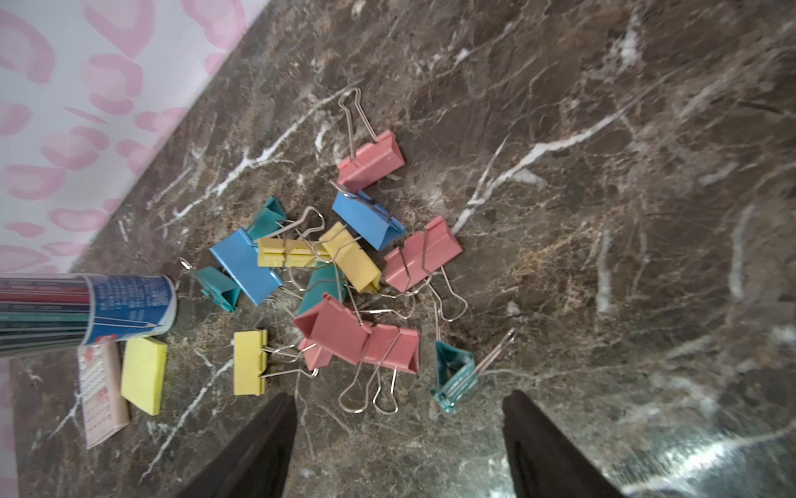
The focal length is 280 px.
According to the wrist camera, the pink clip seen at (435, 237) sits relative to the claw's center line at 1.5 cm up.
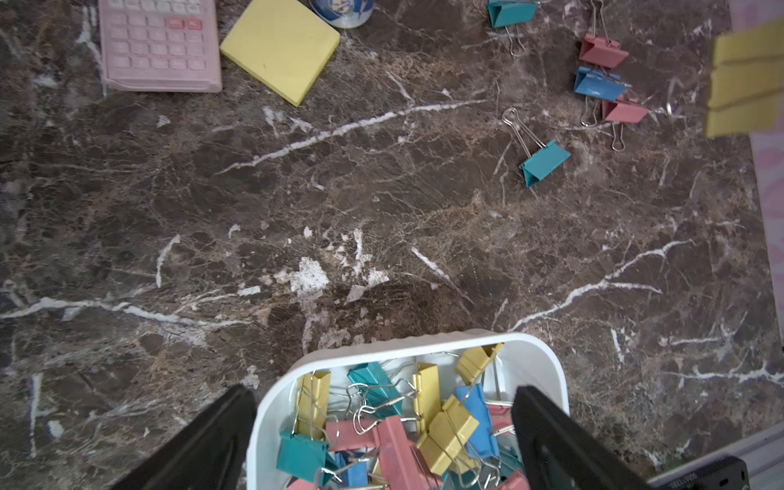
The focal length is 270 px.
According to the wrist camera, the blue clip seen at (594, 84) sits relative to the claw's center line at 9.9 cm up.
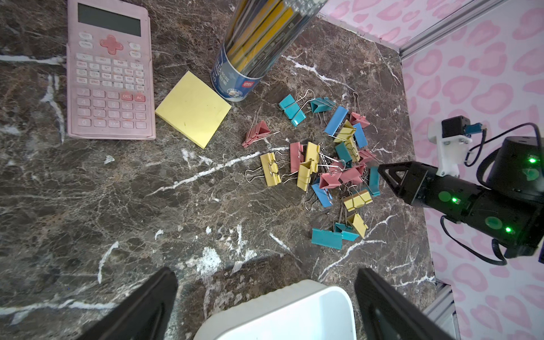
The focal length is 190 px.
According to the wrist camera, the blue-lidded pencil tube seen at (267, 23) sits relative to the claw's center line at 12.2 cm up.
